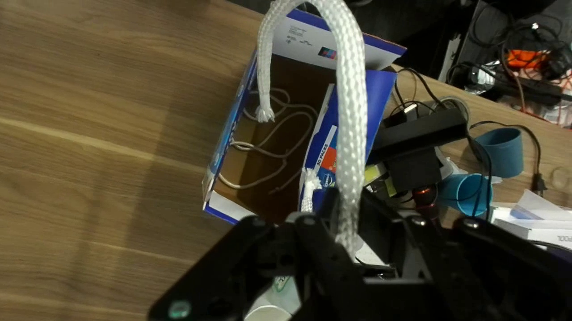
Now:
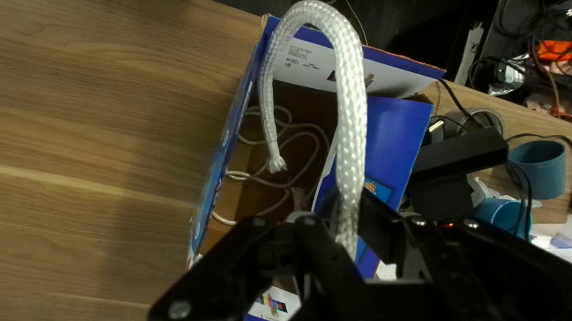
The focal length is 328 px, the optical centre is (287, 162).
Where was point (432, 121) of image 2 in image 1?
[407, 103]
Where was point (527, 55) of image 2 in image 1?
[497, 61]
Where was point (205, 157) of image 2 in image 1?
[217, 129]
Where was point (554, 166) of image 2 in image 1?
[511, 147]
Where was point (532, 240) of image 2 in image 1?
[494, 211]
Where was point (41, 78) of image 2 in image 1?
[86, 57]
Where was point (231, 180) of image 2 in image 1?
[237, 150]
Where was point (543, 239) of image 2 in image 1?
[503, 210]
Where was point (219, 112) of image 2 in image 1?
[229, 92]
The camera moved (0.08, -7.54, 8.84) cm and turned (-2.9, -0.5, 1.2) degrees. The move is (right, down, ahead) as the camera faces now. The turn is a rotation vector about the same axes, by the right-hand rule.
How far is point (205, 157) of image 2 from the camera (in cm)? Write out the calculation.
Match in image 1: (217, 129)
Lens distortion: small
With the camera's turn undone = (217, 129) rotated by (2.9, 0.5, -1.2) degrees = (219, 114)
Disparity in y = 114 − 157 = -43 px
Pixels from centre = 114 − 162 = -48 px
Depth = (focal length × move down − pixels from centre × move ahead) / disparity = (328 × (-7.54) − (-48) × 8.84) / (-43) = (-2473.12 − (-424.32)) / (-43) = -2048.8 / (-43) = 47.6 cm
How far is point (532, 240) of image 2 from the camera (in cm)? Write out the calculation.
Match in image 1: (494, 211)
Lens distortion: small
With the camera's turn undone = (494, 211) rotated by (2.9, 0.5, -1.2) degrees = (498, 190)
Disparity in y = 190 − 240 = -50 px
Pixels from centre = 190 − 162 = 28 px
Depth = (focal length × move down − pixels from centre × move ahead) / disparity = (328 × (-7.54) − 28 × 8.84) / (-50) = (-2473.12 − 247.52) / (-50) = -2720.64 / (-50) = 54.4 cm
